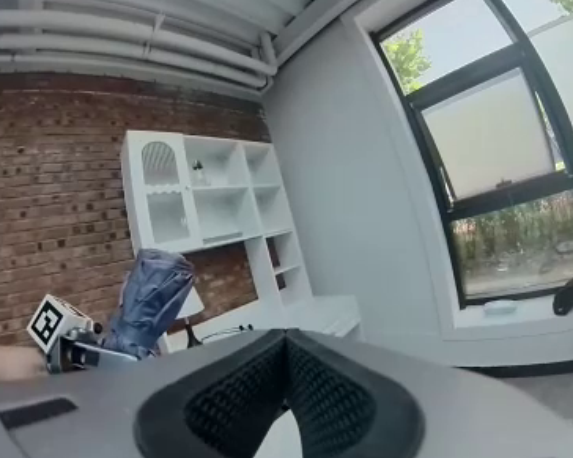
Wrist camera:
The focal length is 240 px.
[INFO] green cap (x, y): No green cap in view
[INFO] the umbrella range from camera: 1.0ft
